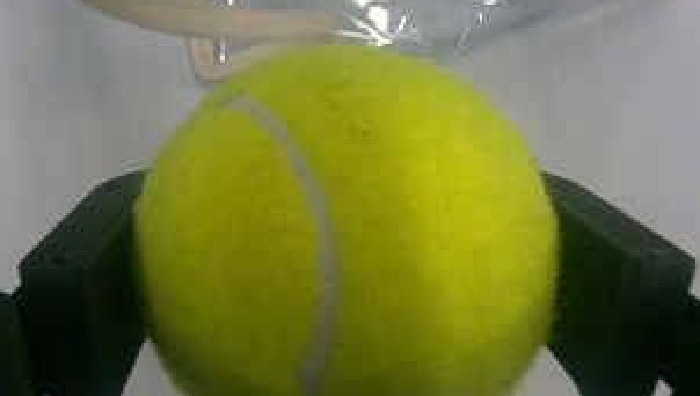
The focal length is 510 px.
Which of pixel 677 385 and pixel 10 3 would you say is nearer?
pixel 677 385

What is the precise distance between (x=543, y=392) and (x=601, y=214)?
176 millimetres

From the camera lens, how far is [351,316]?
0.208 feet

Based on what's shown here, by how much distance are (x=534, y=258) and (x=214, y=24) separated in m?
0.121

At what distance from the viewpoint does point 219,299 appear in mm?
67

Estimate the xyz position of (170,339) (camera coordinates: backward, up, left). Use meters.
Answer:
(-0.073, -0.021, 0.027)

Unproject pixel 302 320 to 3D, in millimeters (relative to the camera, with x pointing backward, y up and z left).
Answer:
(-64, -16, 6)

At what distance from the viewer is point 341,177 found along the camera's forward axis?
68 millimetres

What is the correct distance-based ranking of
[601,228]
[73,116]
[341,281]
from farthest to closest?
1. [73,116]
2. [601,228]
3. [341,281]

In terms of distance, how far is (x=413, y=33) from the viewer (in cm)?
25.5

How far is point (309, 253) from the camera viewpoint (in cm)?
6.4

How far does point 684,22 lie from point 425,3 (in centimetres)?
12.9

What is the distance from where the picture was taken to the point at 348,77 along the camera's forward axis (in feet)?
0.261

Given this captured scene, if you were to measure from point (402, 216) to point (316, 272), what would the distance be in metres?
0.013

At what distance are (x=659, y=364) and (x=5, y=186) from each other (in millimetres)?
262

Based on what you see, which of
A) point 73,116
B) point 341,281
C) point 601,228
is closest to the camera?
point 341,281

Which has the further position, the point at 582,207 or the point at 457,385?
the point at 582,207

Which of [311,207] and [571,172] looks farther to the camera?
[571,172]

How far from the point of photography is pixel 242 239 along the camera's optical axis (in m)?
0.066

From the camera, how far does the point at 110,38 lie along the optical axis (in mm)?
243

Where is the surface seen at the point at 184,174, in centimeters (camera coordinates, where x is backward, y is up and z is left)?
(-7.4, 0.3, 2.5)

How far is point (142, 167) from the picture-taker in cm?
23.5
